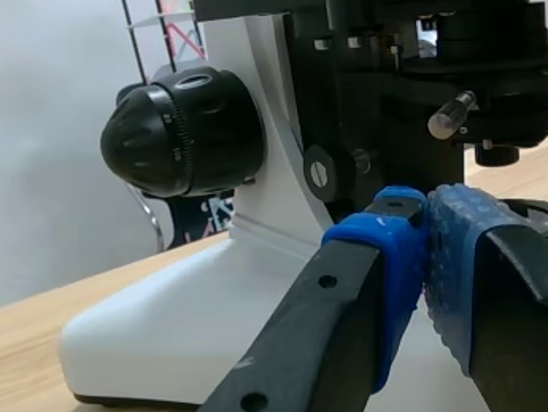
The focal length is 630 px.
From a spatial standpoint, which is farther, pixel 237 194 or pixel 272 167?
pixel 237 194

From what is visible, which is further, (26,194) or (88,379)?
(26,194)

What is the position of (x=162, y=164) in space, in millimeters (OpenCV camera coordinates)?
(-44, -17, 265)

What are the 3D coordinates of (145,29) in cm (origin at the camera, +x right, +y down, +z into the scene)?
(-27.7, -38.8, 144.3)

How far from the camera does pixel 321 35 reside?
23.4cm

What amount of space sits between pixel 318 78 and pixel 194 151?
0.059m

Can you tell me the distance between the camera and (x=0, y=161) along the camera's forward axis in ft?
4.214

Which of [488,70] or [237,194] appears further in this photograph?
[237,194]

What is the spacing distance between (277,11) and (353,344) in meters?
0.124

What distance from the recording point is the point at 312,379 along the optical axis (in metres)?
0.073

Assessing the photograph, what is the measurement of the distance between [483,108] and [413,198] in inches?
2.76

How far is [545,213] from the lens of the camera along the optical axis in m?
0.220

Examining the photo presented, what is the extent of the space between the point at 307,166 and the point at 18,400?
0.207 metres

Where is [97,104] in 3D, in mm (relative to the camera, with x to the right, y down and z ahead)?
(-365, -214, 1393)

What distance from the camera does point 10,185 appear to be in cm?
129.9

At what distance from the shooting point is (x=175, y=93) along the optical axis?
0.880 feet

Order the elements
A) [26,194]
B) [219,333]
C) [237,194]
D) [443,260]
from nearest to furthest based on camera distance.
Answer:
[443,260] < [219,333] < [237,194] < [26,194]

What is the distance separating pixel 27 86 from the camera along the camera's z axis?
1308 mm

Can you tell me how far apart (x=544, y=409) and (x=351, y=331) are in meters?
0.030

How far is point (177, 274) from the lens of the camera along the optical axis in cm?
30.6

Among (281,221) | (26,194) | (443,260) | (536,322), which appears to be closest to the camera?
(536,322)

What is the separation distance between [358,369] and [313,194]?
15.5cm

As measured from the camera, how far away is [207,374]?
0.266 m
